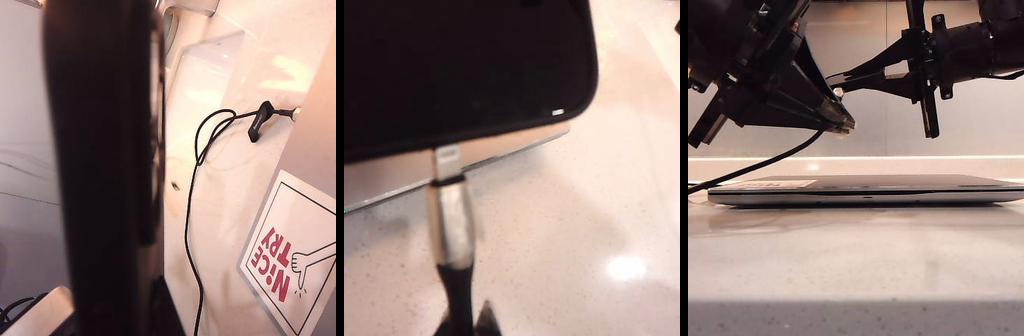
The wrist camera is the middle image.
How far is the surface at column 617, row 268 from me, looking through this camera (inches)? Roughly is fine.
11
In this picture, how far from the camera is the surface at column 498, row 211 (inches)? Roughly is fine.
9
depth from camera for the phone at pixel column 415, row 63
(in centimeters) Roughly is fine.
6
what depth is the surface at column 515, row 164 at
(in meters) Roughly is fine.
0.25
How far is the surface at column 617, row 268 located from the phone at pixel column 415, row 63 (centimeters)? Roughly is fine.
25
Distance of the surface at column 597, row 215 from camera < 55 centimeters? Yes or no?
yes
